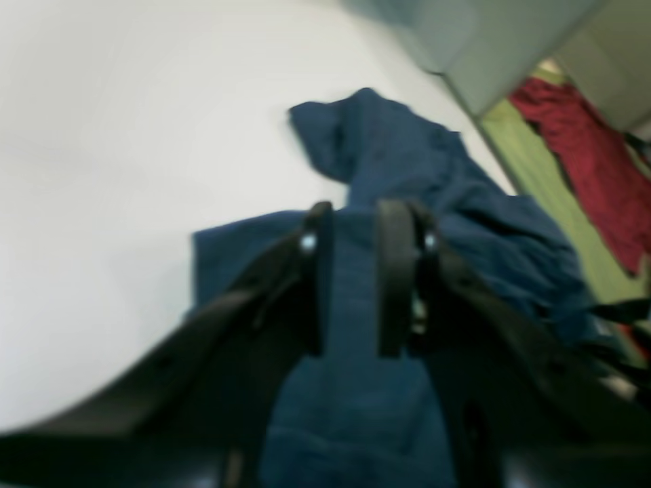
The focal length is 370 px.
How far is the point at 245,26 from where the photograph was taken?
42.1cm

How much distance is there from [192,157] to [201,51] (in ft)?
0.43

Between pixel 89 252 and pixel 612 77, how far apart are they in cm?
128.9

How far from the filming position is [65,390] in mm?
195

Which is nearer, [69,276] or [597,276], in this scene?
[69,276]

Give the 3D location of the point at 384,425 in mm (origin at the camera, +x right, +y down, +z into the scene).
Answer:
(41, 125, 249)

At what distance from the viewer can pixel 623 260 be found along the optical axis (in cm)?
67.3

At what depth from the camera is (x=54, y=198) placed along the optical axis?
24.0 cm

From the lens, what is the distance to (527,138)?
26.39 inches

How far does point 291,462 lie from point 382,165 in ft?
0.93

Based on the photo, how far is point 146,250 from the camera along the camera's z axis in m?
0.25

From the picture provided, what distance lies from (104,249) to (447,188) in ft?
1.13

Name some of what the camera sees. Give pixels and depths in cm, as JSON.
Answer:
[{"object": "t-shirt", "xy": [392, 155], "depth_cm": 40.3}, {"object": "table", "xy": [55, 135], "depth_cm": 26.0}]

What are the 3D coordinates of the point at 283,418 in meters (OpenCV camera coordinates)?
(-0.025, 0.106, 0.225)

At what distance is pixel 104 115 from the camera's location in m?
0.29

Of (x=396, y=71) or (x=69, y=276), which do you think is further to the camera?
(x=396, y=71)

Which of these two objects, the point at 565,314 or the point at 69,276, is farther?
the point at 565,314

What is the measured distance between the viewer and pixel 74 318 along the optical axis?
8.37 inches
